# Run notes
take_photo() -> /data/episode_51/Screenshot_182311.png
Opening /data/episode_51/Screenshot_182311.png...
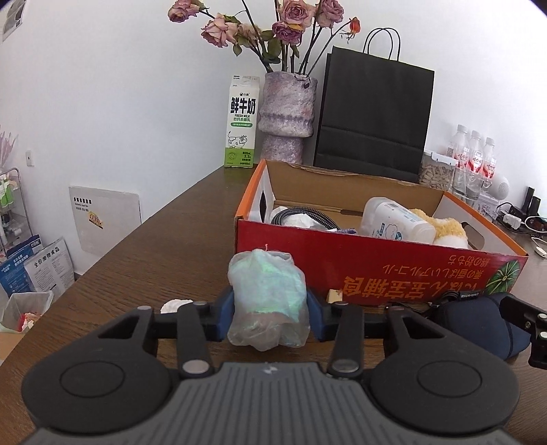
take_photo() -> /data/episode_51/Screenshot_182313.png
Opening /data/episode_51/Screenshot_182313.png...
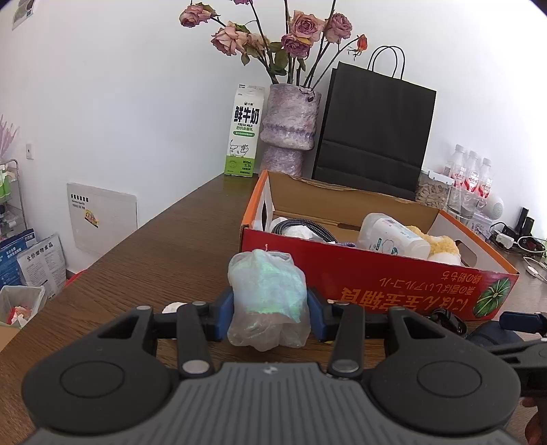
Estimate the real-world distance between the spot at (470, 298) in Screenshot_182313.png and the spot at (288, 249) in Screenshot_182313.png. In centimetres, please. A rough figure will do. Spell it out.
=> Twenty-one centimetres
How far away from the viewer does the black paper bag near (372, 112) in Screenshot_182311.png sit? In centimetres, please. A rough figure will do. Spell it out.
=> Fifty centimetres
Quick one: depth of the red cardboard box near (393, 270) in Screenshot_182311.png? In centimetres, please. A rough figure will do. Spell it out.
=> Nineteen centimetres
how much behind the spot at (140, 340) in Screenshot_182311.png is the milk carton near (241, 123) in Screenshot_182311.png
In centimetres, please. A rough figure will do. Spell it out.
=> Fifty centimetres
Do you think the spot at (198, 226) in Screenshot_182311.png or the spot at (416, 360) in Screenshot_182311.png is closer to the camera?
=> The spot at (416, 360) in Screenshot_182311.png
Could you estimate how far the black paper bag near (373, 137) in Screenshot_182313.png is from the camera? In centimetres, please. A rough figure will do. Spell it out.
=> Fifty-three centimetres
